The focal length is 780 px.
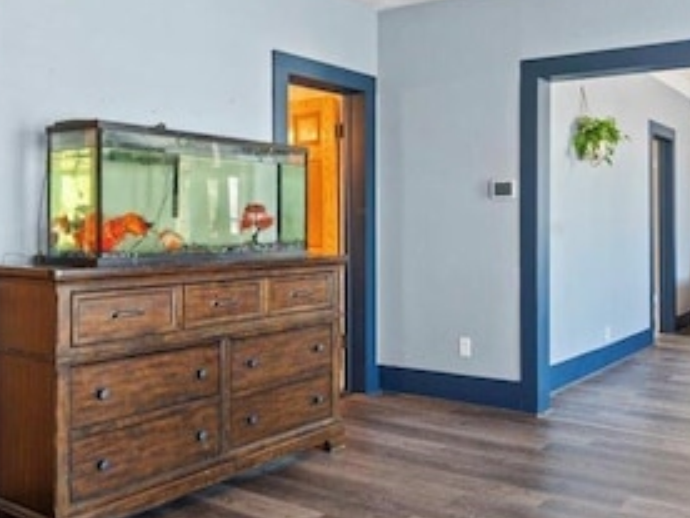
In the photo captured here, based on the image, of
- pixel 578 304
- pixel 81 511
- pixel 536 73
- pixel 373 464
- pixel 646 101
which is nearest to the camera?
pixel 81 511

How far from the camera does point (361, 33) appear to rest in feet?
16.1

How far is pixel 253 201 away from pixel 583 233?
8.93ft

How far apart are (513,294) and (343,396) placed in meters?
1.27

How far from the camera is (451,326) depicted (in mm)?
4842

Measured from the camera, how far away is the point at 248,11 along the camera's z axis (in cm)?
411

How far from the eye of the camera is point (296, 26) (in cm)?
441

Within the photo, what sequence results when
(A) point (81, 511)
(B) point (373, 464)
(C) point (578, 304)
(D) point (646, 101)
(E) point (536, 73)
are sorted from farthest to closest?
(D) point (646, 101), (C) point (578, 304), (E) point (536, 73), (B) point (373, 464), (A) point (81, 511)

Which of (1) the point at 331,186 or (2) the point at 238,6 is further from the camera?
(1) the point at 331,186

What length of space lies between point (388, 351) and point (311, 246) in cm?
88

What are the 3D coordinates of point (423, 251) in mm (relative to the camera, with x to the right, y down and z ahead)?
(505, -53, 4941)

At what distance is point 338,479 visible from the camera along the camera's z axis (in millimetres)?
3420

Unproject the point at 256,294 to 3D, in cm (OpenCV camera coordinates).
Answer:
(-38, 15, 336)

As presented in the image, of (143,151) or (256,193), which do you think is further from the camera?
(256,193)

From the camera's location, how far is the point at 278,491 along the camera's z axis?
3.28 m

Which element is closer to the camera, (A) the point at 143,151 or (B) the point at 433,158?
(A) the point at 143,151

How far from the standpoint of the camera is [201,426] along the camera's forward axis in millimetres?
3140

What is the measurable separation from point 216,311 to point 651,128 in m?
5.09

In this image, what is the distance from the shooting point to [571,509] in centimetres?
306

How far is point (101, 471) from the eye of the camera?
2.76m

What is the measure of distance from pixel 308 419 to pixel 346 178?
6.26 feet

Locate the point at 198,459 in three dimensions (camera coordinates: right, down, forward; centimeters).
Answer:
(-57, 78, 313)

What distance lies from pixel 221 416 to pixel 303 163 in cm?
136
